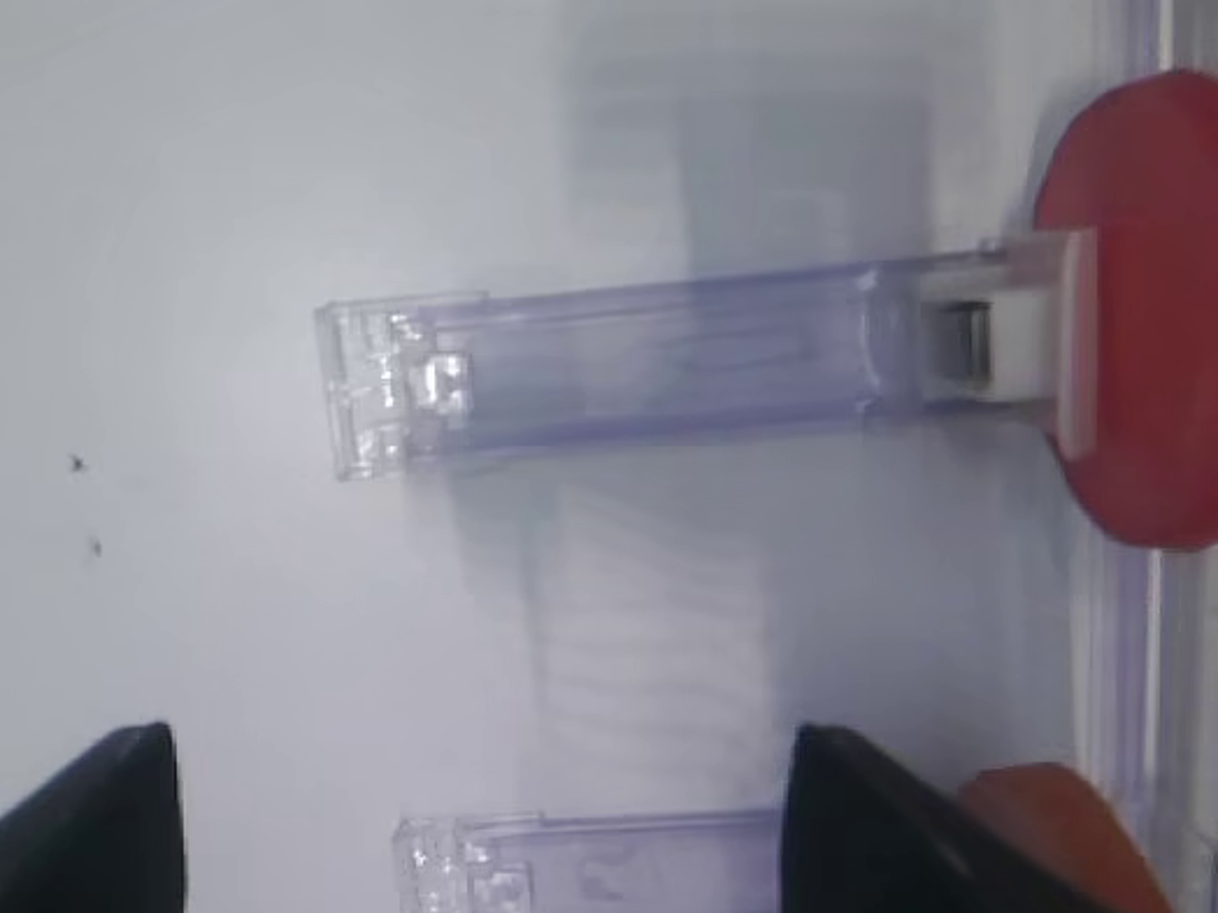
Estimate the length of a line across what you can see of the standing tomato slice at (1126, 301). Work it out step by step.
Physical span: about 7.6 cm
Edges: (1126, 84), (1126, 542)
Span in pixels = 542 - 84 = 458 px
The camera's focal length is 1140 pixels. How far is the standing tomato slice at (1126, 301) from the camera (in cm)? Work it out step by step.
Depth = focal length * physical span / span in pixels = 1140 * 7.6 / 458 = 18.9 cm
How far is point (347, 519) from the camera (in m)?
0.262
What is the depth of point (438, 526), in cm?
26.1
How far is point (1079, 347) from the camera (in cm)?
19.7
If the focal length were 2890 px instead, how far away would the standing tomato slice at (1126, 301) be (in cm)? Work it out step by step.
Depth = focal length * physical span / span in pixels = 2890 * 7.6 / 458 = 48.0 cm
